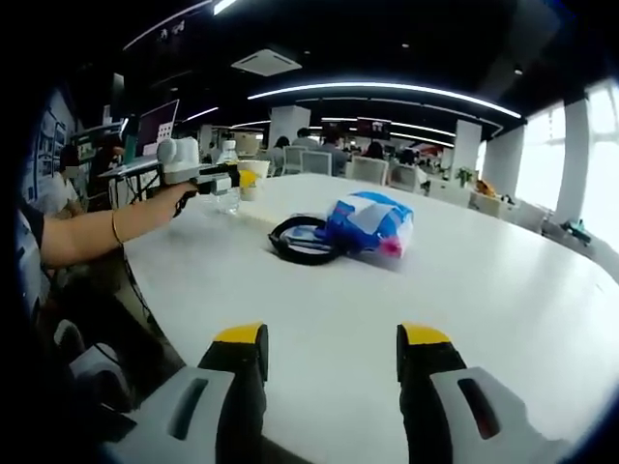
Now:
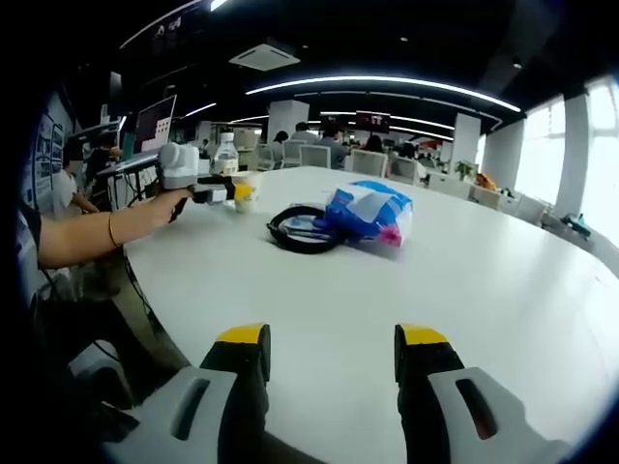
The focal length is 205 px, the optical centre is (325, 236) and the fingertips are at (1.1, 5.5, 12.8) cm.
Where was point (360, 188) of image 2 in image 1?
[361, 199]
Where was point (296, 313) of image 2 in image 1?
[296, 323]
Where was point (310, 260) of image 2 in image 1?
[311, 271]
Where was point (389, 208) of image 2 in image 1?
[390, 220]
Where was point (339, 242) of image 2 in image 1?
[340, 254]
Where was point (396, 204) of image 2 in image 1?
[396, 216]
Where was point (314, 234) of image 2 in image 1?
[316, 245]
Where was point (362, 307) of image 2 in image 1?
[362, 319]
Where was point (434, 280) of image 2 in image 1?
[434, 291]
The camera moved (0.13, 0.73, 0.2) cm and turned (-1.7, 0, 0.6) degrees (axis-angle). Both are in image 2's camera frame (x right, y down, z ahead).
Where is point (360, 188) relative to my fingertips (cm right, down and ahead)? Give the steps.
In image 1: (361, 199)
Lens distortion: small
Without the rotation = (361, 199) rotated by (1.7, 0, -0.6) degrees = (361, 192)
Shift in y = 192 - 188 = 4 px, too small to triangulate
Depth by eye ≈ 33.8 cm
Right of the camera ≈ 6.0 cm
Down from the camera ≈ -8.3 cm
Offset = (right, down, depth) - fingertips = (6.0, -8.3, 33.8) - (1.1, 5.5, 12.8) = (4.9, -13.8, 21.0) cm
Would the fingertips close on that exact spot? no
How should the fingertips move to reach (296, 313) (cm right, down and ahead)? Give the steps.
In image 1: (296, 323)
Lens distortion: small
Without the rotation = (296, 323) rotated by (1.7, 0, -0.6) degrees = (297, 316)
Shift in y = 316 - 313 = 3 px, too small to triangulate
Depth by eye ≈ 18.9 cm
Right of the camera ≈ -2.8 cm
Down from the camera ≈ 7.6 cm
Offset = (right, down, depth) - fingertips = (-2.8, 7.6, 18.9) - (1.1, 5.5, 12.8) = (-3.9, 2.1, 6.1) cm
Would the fingertips close on that exact spot? no
